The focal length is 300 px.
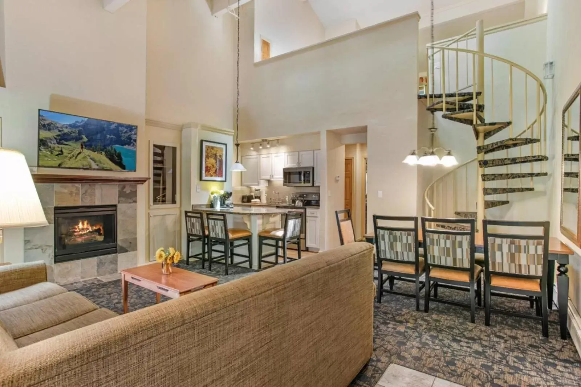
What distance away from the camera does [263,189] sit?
7.24 m

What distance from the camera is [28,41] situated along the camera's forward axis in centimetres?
356

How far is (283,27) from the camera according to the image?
7500 mm

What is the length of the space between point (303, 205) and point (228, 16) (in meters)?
4.50

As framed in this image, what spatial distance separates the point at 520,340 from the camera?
7.88ft

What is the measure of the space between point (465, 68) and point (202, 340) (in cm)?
588

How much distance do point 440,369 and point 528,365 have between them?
63 centimetres

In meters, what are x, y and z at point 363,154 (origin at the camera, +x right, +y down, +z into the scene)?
(1.70, -0.91, 6.96)

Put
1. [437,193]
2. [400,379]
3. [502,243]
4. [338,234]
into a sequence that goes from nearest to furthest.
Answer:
[400,379]
[502,243]
[437,193]
[338,234]

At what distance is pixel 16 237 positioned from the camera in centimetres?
348

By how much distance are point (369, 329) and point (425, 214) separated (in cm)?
353

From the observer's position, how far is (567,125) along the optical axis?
2.80 meters

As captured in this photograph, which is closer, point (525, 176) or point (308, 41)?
point (525, 176)

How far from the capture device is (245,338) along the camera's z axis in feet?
3.50

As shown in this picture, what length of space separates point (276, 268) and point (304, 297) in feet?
0.61

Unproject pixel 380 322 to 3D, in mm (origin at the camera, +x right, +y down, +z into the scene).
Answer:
(831, 1191, 2750)

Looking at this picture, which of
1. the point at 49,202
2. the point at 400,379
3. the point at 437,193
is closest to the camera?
the point at 400,379

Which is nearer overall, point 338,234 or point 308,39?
point 338,234

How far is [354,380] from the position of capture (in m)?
1.92

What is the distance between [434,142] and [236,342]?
5270 mm

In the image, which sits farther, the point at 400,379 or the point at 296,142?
the point at 296,142

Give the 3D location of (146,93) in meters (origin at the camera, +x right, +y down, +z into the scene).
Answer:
(-2.45, -1.70, 5.07)

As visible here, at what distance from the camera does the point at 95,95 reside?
13.6 ft
